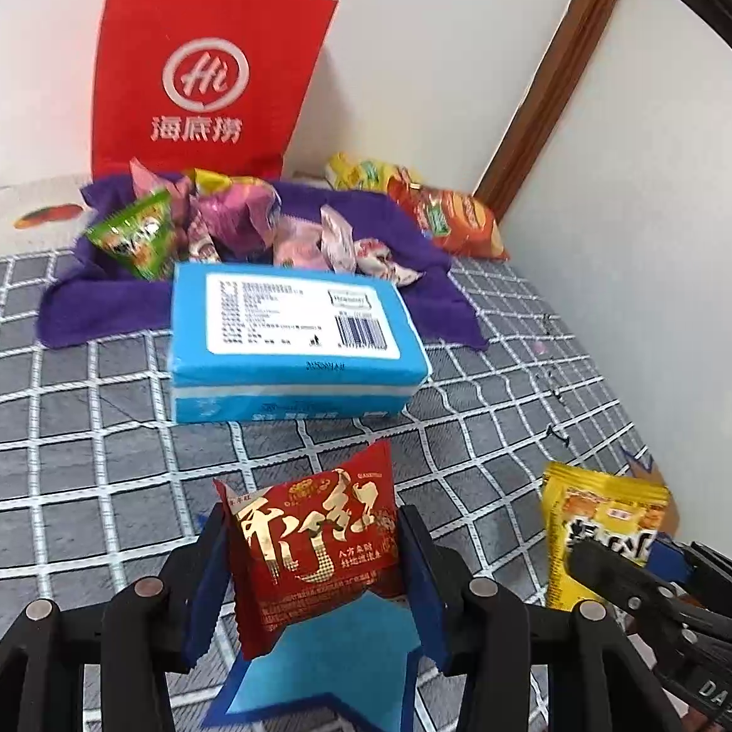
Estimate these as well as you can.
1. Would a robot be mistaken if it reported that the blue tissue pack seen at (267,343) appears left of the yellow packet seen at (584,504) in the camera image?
no
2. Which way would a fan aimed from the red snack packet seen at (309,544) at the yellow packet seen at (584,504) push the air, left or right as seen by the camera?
right
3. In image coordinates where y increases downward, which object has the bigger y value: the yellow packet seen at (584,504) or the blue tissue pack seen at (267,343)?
the yellow packet
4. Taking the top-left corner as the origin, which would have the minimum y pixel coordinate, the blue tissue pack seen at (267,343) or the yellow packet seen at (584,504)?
the blue tissue pack
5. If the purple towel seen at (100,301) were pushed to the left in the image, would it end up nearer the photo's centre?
no
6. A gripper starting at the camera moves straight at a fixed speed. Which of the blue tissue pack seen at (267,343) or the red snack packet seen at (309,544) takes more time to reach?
the blue tissue pack
